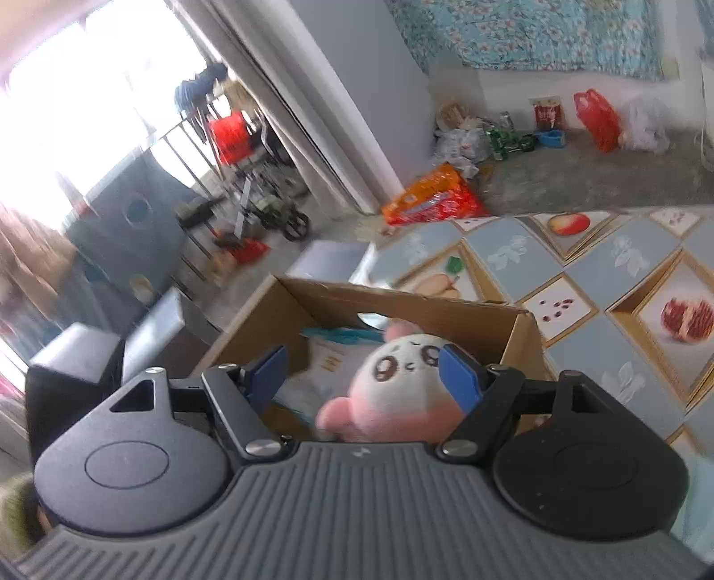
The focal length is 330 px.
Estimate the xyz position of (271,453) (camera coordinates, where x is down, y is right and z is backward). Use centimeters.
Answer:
(3.4, -1.8, -5.6)

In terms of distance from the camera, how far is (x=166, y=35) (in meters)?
1.817

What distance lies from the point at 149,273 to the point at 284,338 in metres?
2.069

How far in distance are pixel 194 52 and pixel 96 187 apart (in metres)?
1.332

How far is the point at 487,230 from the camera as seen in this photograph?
17.40 inches

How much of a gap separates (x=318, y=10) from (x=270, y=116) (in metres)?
0.537

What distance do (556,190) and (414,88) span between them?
0.870 metres

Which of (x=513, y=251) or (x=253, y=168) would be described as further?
(x=253, y=168)

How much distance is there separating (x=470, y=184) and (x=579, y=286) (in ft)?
3.976

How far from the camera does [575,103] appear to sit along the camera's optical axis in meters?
1.078

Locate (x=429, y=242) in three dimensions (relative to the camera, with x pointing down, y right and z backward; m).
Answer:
(-0.048, 0.097, -0.488)

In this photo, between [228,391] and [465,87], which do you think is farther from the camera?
[465,87]

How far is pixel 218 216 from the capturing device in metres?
1.876

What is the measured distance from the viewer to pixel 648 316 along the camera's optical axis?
0.765ft

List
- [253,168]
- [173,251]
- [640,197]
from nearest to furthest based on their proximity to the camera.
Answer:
1. [640,197]
2. [253,168]
3. [173,251]

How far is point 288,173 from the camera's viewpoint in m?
1.759

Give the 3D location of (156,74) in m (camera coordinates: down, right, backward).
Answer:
(-1.559, -1.610, -1.877)

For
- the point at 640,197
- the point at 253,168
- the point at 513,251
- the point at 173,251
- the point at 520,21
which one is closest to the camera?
the point at 513,251

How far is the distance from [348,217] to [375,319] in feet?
4.820

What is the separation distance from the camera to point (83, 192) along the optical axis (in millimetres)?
1749

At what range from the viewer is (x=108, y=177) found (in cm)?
177.2

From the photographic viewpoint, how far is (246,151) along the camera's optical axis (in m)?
1.820
